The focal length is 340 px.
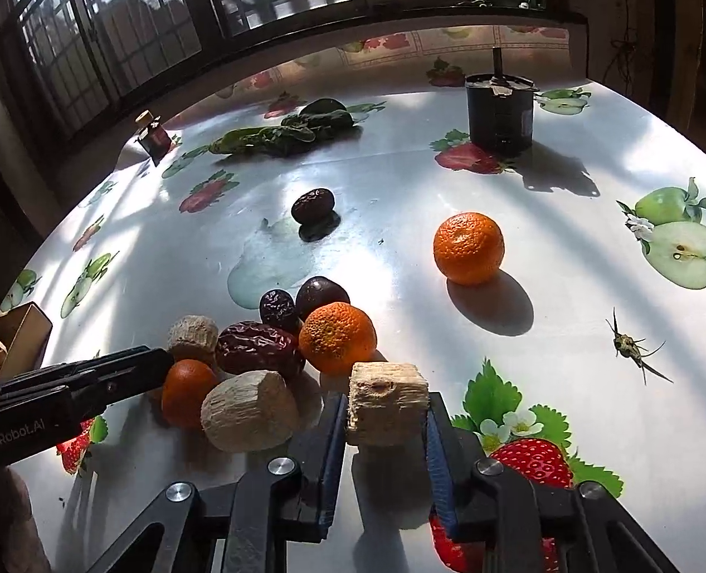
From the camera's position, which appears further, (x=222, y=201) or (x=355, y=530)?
(x=222, y=201)

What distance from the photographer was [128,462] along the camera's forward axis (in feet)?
0.454

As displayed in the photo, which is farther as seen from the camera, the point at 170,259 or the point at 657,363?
the point at 170,259

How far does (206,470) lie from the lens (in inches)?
5.05

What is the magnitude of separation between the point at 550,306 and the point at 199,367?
16.4 centimetres

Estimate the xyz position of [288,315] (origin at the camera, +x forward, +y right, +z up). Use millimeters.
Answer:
(162, -31, -14)

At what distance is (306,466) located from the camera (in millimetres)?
75

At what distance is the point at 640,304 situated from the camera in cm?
12.6

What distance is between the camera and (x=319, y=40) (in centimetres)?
93.5

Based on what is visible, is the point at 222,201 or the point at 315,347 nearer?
the point at 315,347

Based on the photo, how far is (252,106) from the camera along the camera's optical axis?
1.747 ft

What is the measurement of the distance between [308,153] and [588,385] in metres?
0.308

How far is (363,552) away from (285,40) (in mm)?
1297

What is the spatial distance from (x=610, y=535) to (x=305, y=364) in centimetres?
13.8

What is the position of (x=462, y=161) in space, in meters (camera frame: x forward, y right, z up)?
(0.249, 0.084, 0.101)

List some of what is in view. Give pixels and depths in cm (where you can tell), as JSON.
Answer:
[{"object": "black cylindrical container", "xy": [500, 112], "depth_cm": 22.5}, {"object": "cardboard box", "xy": [17, 339]}, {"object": "insect", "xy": [631, 346], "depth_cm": 11.4}]

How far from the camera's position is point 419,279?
173 millimetres

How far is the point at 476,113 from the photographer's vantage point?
24.3cm
